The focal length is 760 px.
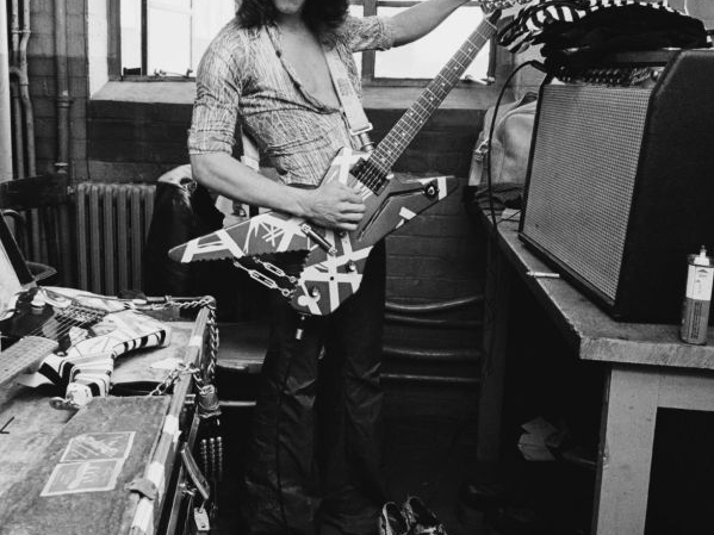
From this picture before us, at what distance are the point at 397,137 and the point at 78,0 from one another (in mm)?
1896

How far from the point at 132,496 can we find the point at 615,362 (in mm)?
905

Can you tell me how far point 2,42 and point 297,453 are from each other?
208 cm

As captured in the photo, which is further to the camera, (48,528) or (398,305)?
(398,305)

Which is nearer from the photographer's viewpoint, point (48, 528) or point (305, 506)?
point (48, 528)

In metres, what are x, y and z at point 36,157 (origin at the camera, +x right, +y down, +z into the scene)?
(-1.49, -0.51, 3.40)

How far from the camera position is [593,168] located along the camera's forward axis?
5.85ft

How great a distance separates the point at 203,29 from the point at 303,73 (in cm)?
214

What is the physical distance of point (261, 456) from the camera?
233 centimetres

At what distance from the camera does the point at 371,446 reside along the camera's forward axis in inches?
98.9

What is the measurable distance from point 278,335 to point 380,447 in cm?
55

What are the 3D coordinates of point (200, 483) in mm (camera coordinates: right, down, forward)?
(-329, 450, 1603)

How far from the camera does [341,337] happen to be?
94.0 inches

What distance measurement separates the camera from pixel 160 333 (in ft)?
5.80

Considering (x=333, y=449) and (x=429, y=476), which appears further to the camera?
(x=429, y=476)

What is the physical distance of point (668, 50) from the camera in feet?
5.05

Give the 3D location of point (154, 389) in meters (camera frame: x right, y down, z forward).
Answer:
(-0.42, 0.25, 1.56)

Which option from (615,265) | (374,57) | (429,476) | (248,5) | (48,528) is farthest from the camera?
(374,57)

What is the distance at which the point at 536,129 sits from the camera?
7.48 feet

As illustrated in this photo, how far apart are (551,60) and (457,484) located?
5.28ft

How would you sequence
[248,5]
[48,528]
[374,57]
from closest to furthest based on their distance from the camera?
[48,528], [248,5], [374,57]

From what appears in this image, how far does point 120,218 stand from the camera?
332 centimetres

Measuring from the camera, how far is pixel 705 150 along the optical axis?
148 centimetres
